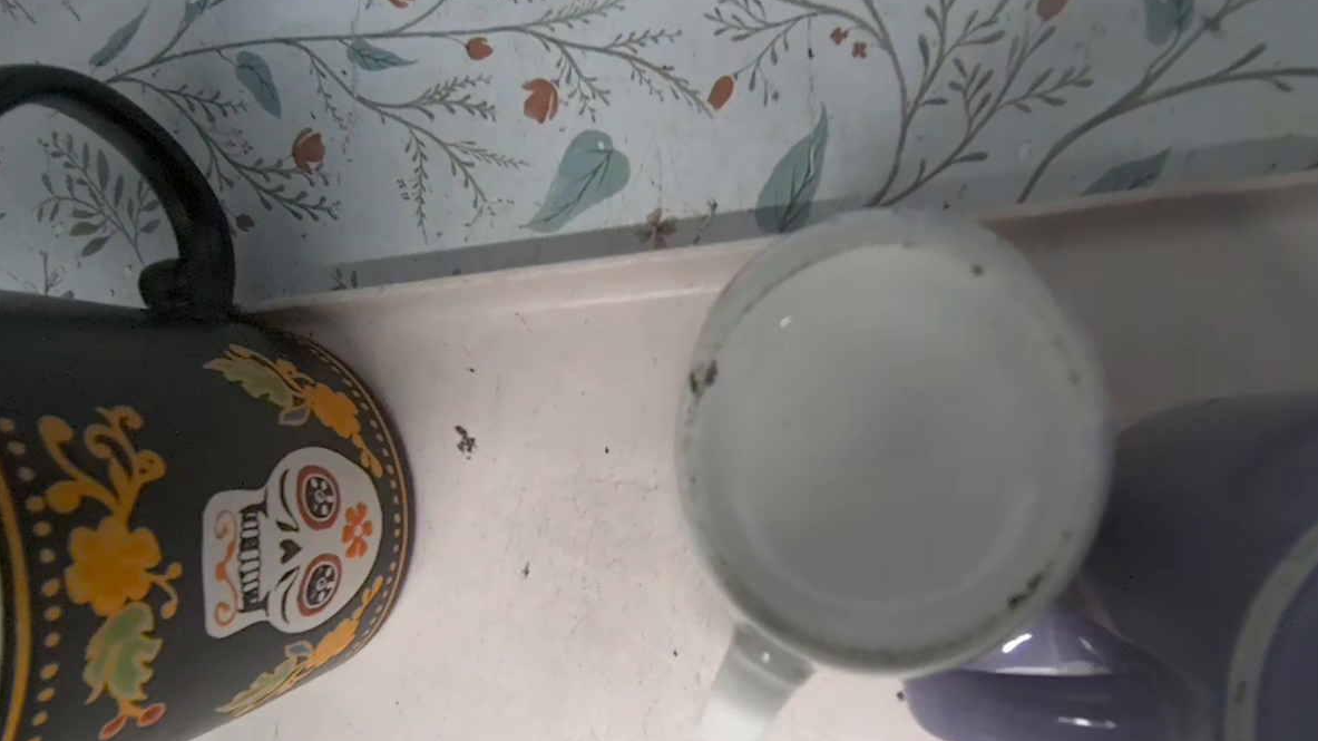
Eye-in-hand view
> Should I advise someone starting from the black mug @ x=23, y=543 to search to the left in the image for the white mug @ x=887, y=456?
No
> Using column numbers that increase to the right, is the column of the black mug @ x=23, y=543 the bigger number compared with the white mug @ x=887, y=456?
No
